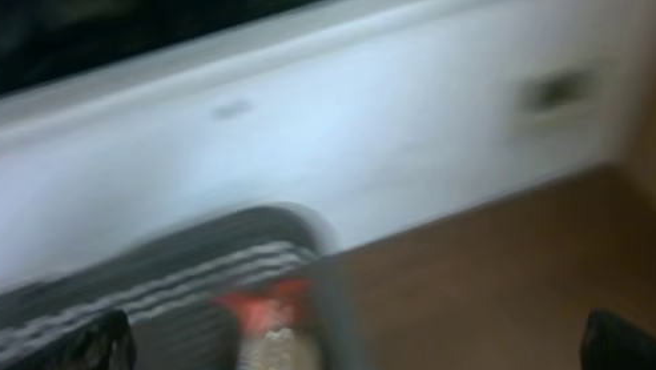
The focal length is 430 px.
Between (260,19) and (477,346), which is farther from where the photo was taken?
(477,346)

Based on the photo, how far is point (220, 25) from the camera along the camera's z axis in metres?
0.449

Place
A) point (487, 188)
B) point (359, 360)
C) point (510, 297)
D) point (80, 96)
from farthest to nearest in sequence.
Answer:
point (487, 188) → point (510, 297) → point (80, 96) → point (359, 360)

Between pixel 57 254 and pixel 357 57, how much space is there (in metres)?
0.445

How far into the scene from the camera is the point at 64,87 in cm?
44.6

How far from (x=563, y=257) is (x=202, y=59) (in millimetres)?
574

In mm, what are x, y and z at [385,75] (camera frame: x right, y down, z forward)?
(66, -124, 481)

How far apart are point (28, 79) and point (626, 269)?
30.91 inches

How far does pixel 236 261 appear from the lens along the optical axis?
45.9 centimetres

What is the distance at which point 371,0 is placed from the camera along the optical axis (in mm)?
446

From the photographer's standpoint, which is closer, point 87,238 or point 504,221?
point 87,238

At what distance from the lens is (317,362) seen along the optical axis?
498mm

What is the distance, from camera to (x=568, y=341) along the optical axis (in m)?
0.559

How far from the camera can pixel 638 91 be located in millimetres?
599

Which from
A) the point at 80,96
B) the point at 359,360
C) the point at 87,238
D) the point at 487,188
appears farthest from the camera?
the point at 487,188

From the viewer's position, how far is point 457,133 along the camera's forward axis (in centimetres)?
57.7

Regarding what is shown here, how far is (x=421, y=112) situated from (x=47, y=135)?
407 mm

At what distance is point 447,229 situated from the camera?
2.325 ft

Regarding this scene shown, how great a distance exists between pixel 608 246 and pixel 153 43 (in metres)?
0.678

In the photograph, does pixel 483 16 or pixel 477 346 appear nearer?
pixel 483 16

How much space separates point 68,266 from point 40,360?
594 mm

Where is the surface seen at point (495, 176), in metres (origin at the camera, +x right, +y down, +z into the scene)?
(0.268, -0.014, 0.669)

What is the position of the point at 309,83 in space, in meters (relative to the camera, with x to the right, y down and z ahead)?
(-0.019, -0.110, 0.469)
